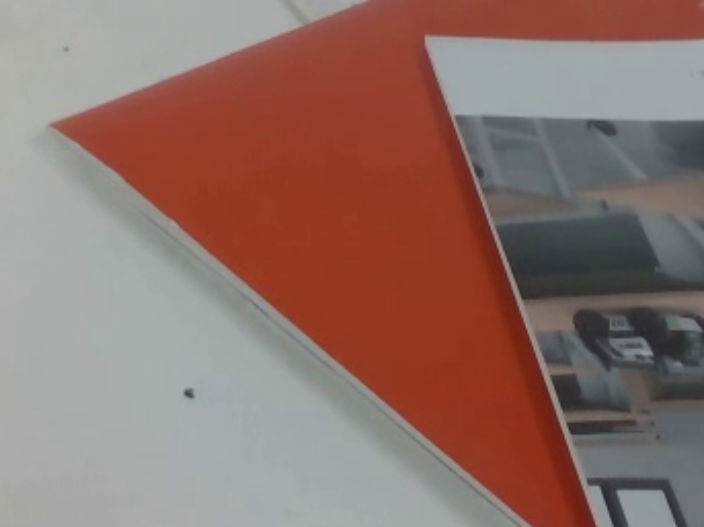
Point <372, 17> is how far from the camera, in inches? approx. 15.5 in
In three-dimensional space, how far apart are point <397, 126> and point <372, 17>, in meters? approx. 0.053 m
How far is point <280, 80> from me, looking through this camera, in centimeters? approx. 36.5 cm
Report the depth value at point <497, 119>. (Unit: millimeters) approx. 363 mm
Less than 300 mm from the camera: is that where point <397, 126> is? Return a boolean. false
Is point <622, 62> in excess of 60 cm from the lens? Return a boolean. false
